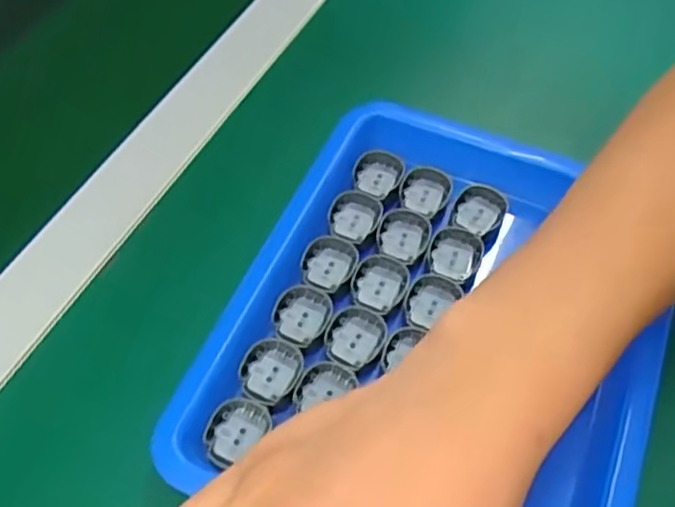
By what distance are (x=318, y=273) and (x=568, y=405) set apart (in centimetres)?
13.9

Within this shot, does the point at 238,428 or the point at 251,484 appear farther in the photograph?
the point at 238,428

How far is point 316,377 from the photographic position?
28.7cm

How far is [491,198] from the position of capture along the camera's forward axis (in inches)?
13.36

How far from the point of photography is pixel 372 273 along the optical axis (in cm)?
31.5

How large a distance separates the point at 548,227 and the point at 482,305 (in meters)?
0.047

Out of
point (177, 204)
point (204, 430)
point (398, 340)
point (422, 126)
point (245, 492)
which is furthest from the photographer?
point (177, 204)

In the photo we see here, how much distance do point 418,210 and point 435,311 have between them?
58 millimetres

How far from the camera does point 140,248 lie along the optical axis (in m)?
0.520

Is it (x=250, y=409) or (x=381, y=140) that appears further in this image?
(x=381, y=140)

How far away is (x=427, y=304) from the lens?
30.7 cm

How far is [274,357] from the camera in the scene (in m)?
0.290

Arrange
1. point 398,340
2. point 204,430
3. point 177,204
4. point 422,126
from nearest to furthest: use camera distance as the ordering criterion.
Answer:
point 204,430, point 398,340, point 422,126, point 177,204

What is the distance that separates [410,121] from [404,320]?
111 mm

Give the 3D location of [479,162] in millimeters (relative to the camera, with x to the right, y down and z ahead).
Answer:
(72, -46, 343)

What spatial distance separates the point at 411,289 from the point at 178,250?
27.7 centimetres

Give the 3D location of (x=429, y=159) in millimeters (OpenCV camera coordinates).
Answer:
(48, -49, 354)

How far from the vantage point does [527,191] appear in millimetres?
340

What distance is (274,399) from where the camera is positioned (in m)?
0.280

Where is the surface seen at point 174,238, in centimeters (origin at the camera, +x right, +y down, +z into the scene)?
(-12.9, -1.2, 53.2)

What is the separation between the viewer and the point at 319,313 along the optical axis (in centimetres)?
30.3

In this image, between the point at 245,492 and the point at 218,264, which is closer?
the point at 245,492

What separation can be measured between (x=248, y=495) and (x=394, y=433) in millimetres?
47
